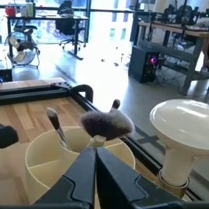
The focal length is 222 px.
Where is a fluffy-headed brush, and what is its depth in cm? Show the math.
Pixel: (107, 124)
Edge pixels: (84, 128), (131, 121)
Span in pixels = sqrt((131 - 84)^2 + (128 - 121)^2) = 48 px
True span: about 5.7 cm
Depth = focal length * true span / span in pixels = 222 * 5.7 / 48 = 26.4 cm
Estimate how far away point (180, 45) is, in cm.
327.7
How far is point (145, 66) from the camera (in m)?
3.172
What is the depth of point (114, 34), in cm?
488.3
